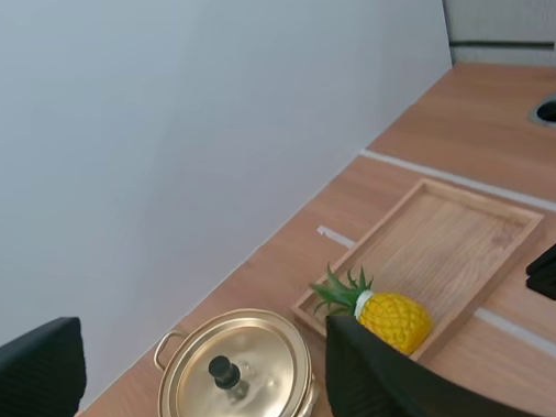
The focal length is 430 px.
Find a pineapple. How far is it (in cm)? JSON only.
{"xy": [399, 320], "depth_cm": 41.4}
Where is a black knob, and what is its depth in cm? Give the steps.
Location: (225, 373)
Endpoints: (211, 360), (235, 384)
Span in pixels = √((235 − 211)² + (384 − 360)²) = 34 px
Actual span ≈ 3.5 cm
Distance from the camera = focal length × actual span ÷ span in pixels = 430 × 3.5 ÷ 34 = 44.3 cm
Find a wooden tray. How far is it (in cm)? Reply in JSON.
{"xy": [443, 249], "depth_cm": 51.4}
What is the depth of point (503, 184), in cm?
55.0
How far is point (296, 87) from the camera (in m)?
0.601
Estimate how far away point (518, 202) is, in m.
0.521
